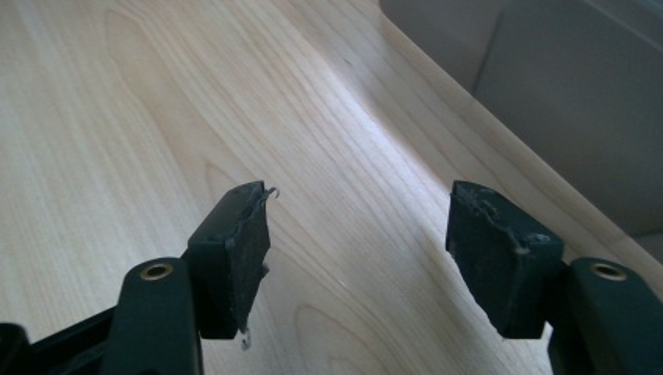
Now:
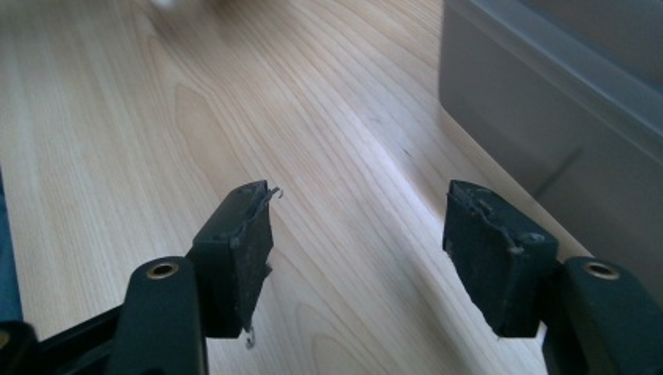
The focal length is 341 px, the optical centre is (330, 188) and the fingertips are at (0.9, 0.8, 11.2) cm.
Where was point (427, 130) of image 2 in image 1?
[369, 38]
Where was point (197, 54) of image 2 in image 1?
out of view
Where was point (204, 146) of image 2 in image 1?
[138, 72]
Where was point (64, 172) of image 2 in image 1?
out of view
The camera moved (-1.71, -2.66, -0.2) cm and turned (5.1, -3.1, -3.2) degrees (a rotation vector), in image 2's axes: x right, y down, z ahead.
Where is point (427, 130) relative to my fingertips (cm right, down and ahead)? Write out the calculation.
Match in image 1: (369, 38)
Lens distortion: small
Corrected for the turn = (369, 38) rotated by (-5.1, 3.1, 3.2) degrees = (393, 75)
Shift in y = 75 - 130 = -55 px
Pixels from centre = 75 - 188 = -113 px
Depth = (focal length · move down - pixels from centre · move ahead) / shift = (341 · (-2.66) - (-113) · (-0.2)) / (-55) = (-907.06 - 22.6) / (-55) = -929.66 / (-55) = 16.9 cm
Right of the camera = (x - centre x) · depth / focal length = (427 - 330) · 16.9 / 341 = 4.8 cm
Down from the camera = (y - centre y) · depth / focal length = (130 - 188) · 16.9 / 341 = -2.9 cm
From the fingertips = (right, down, depth) - fingertips = (4.8, -2.9, 16.9) - (0.9, 0.8, 11.2) = (3.9, -3.7, 5.7) cm
Between the fingers? no
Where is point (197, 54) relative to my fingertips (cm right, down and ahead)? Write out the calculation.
Match in image 1: out of view, so can't triangulate
Depth by eye ≈ 22.1 cm
Right of the camera = (x - centre x) · depth / focal length = (197 - 330) · 22.1 / 341 = -8.6 cm
Down from the camera = (y - centre y) · depth / focal length = (54 - 188) · 22.1 / 341 = -8.7 cm
From the fingertips = (right, down, depth) - fingertips = (-8.6, -8.7, 22.1) - (0.9, 0.8, 11.2) = (-9.5, -9.5, 10.9) cm
Between the fingers? no
